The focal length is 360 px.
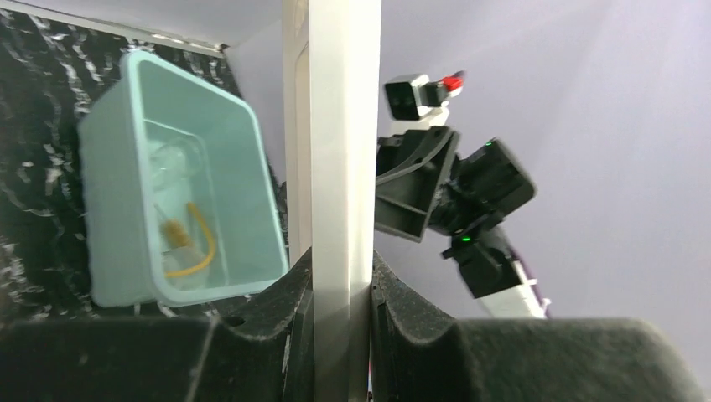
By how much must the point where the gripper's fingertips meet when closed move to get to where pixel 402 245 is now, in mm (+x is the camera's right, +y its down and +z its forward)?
(121, 75, 665)

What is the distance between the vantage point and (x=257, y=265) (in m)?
0.536

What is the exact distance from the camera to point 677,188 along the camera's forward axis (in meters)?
0.605

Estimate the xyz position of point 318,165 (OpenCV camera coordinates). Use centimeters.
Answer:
(-0.8, -1.0, 8.8)

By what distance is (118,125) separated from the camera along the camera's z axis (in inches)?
15.58

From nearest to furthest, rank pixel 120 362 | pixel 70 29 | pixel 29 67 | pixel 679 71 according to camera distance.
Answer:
1. pixel 120 362
2. pixel 29 67
3. pixel 70 29
4. pixel 679 71

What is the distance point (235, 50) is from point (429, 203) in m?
0.743

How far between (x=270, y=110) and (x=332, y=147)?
814mm

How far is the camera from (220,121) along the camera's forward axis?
567mm

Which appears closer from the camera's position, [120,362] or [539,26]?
[120,362]

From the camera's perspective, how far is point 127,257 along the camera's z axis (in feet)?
1.220

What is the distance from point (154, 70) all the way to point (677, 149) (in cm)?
80.1

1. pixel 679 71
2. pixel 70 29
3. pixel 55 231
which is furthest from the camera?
pixel 679 71

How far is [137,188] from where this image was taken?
35.4 centimetres

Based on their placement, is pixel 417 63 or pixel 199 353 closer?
pixel 199 353

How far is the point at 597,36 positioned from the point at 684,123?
201 mm

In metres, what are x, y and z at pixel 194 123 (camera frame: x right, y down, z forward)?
(-0.240, -0.126, 0.559)

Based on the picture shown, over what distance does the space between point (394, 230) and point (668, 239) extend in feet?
2.023

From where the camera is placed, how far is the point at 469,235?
0.400m

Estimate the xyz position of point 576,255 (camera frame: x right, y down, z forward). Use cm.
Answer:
(42.9, 9.7, 67.8)

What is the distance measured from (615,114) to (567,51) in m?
0.138

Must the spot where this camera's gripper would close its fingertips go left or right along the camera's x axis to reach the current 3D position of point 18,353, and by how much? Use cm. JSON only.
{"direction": "left", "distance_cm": 2.7}

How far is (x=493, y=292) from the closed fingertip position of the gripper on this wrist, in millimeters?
324

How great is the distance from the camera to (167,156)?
576 millimetres

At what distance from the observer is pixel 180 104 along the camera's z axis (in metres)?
0.510

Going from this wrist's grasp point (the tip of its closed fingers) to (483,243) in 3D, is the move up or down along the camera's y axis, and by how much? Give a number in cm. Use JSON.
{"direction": "down", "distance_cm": 2.4}

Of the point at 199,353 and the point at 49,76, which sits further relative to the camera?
the point at 49,76
